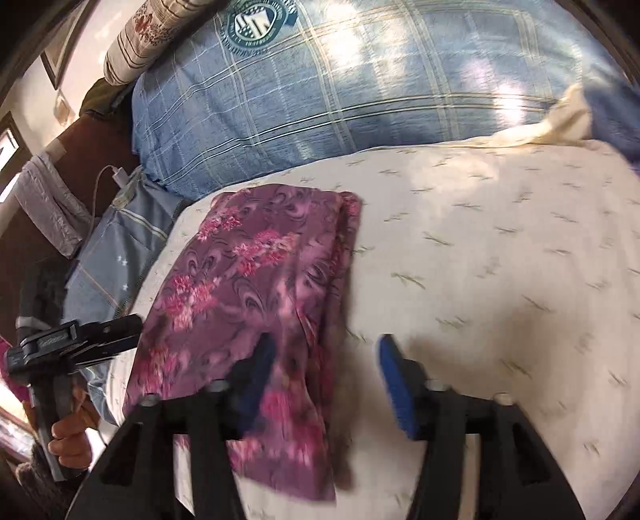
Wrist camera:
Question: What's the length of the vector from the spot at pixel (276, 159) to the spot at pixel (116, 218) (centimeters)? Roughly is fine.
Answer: 45

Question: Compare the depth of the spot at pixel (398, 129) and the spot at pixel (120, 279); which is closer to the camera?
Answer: spot at pixel (398, 129)

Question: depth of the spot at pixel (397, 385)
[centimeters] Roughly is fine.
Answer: 9

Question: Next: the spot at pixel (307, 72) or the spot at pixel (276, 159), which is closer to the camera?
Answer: spot at pixel (307, 72)

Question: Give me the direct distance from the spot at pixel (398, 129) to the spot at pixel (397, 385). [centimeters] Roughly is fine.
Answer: 31

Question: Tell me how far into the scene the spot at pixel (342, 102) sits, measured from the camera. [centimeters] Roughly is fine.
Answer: 28

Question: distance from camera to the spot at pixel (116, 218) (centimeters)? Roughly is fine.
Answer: 44

